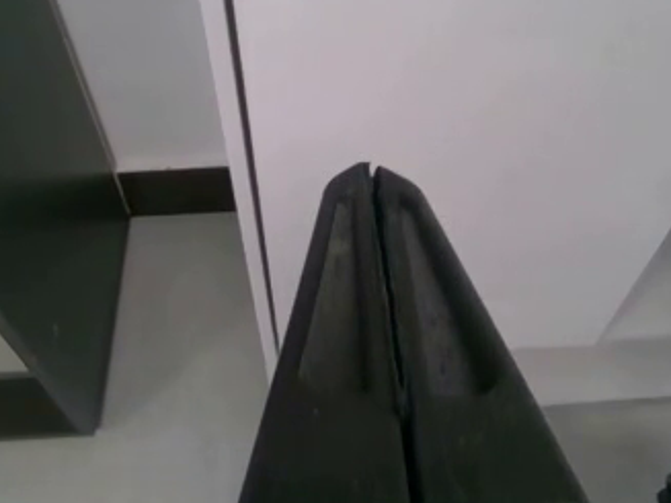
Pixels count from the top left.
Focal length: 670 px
(1) When you look at this photo, can you tell me which of the two, point (x=557, y=157) or the floor at (x=177, y=456), is positioned farther away from the camera that took it?
Solution: floor at (x=177, y=456)
(2) Distance from camera to point (x=265, y=243): does it exceed 22 cm? Answer yes or no.
Solution: yes
(3) Give me the range from the camera to point (x=591, y=387). Answer in cm. Digits only.
Solution: 59.9
(4) Camera-to-point (x=208, y=292) range in cm? Digits only.
Solution: 68.0
